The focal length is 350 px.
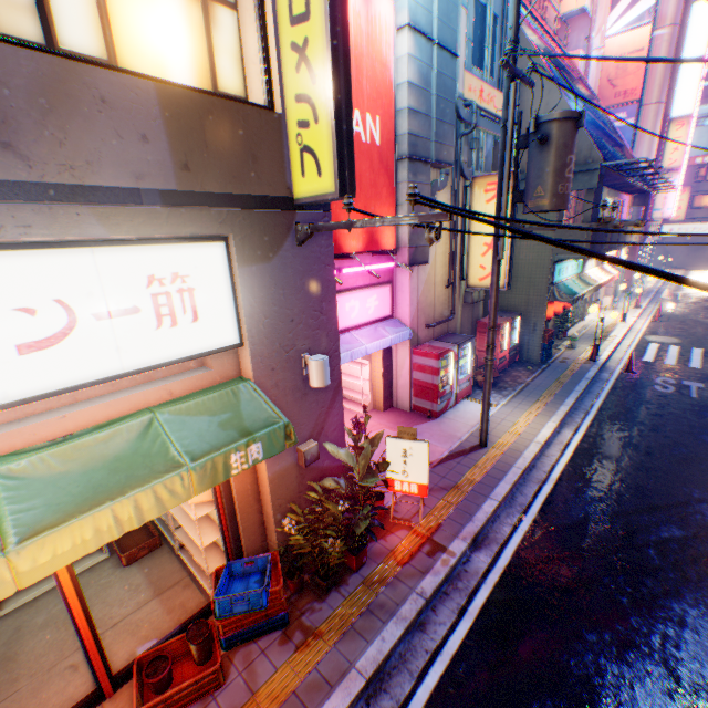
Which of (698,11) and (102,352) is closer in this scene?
(102,352)

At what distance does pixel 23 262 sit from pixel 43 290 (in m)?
0.25

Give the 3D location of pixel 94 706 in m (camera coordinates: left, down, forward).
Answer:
(3.16, 4.29, 4.31)

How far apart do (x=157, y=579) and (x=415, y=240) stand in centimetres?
884

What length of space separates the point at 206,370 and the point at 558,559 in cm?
662

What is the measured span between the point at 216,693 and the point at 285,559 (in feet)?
5.32

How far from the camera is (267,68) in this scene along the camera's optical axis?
419 centimetres

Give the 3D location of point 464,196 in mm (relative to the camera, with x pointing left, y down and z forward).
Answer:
(-3493, -5003, 11234)

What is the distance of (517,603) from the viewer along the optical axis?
548 cm

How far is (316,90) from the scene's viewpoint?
394 centimetres

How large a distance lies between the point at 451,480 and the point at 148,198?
24.8ft

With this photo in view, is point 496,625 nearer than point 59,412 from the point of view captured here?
No

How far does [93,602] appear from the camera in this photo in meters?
5.60

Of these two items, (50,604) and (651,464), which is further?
(651,464)

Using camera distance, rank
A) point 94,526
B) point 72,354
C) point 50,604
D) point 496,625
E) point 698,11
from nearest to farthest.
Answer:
point 94,526 < point 72,354 < point 496,625 < point 50,604 < point 698,11

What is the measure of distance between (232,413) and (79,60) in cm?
355

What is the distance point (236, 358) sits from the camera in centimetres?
475

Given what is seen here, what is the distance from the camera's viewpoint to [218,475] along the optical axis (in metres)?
3.72

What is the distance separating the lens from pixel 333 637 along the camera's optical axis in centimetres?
493

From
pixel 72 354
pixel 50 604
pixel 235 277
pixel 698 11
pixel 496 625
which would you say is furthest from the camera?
pixel 698 11

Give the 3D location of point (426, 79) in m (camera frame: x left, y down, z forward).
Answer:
(-1.69, -6.42, 8.27)

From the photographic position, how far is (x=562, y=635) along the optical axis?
5.01 metres

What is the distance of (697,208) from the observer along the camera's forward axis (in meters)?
43.1
